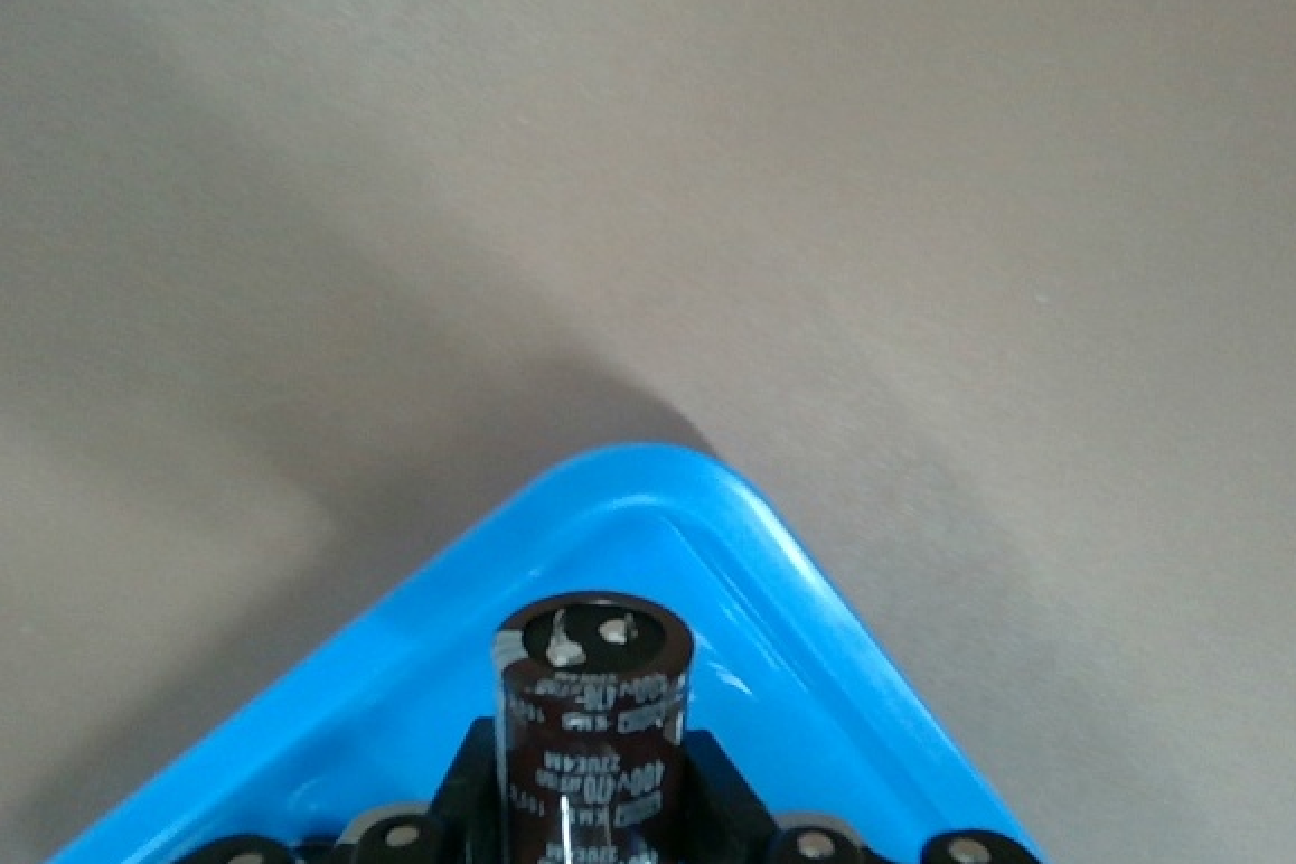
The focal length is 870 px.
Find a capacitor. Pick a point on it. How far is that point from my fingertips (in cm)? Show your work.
Where the fingertips would meet: at (597, 798), depth ≈ 16.4 cm
Capacitor: at (589, 786), depth ≈ 12.2 cm
Forward = object depth - fingertip depth = 12.2 - 16.4 = -4.2 cm
Right of the fingertips ≈ 0.2 cm
Down from the fingertips ≈ -1.8 cm
Straight-line distance = √(forward² + right² + down²) = √((-4.2)² + 0.2² + (-1.8)²) = 4.6 cm
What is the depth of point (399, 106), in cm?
19.5
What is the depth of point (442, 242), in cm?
20.3
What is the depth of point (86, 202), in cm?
19.6
